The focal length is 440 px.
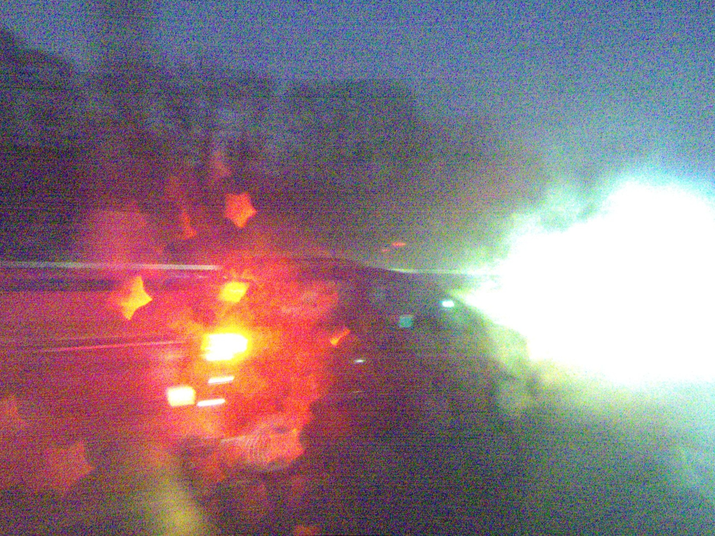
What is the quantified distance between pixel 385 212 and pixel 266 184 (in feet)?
54.3

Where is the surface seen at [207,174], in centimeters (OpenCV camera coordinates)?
(-1771, -1050, 5155)

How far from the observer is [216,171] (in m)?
52.0

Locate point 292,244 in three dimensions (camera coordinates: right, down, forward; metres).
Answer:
(-6.25, -2.11, 41.84)

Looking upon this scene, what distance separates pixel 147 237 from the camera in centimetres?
266

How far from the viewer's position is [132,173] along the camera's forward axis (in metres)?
9.95

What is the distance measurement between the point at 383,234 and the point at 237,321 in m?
44.8

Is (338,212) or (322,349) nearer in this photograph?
(322,349)

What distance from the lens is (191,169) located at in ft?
166

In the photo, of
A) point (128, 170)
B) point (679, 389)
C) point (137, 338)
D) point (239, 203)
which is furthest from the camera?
point (239, 203)

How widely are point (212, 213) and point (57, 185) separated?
1209cm

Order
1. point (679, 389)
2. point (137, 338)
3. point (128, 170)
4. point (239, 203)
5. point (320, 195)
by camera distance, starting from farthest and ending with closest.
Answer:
point (320, 195) > point (239, 203) > point (128, 170) > point (679, 389) > point (137, 338)

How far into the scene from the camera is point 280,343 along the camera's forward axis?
314 cm

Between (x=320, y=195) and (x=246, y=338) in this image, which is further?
(x=320, y=195)

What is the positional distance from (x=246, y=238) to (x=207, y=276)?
3678 cm

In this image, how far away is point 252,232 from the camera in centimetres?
4062

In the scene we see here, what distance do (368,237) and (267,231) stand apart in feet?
36.4

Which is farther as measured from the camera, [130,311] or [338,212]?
[338,212]

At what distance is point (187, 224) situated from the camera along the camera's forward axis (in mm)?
39420

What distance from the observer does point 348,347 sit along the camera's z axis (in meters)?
3.41

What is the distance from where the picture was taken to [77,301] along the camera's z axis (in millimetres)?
2993

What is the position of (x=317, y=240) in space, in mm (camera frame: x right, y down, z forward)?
(-3926, -2587, 42900)

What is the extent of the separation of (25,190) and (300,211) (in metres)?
23.6
